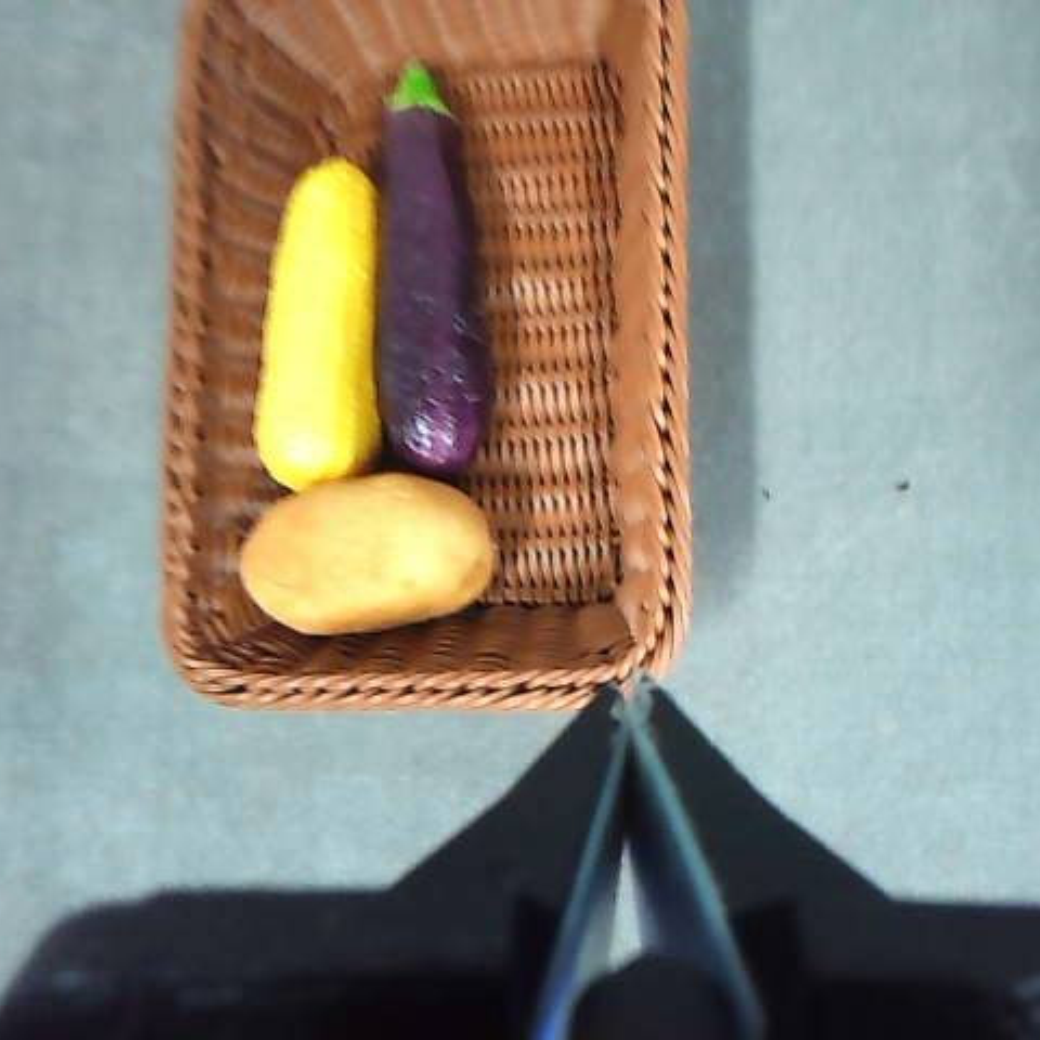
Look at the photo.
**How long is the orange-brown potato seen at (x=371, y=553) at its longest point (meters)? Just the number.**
0.087

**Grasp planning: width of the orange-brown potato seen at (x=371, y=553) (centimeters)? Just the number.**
5.5

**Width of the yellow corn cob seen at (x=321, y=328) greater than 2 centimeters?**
Yes

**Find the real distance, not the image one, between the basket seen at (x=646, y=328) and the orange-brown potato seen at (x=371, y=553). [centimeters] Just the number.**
12.3

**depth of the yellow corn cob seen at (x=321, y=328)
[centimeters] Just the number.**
36.6

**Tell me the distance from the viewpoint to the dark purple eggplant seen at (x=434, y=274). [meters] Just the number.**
0.368

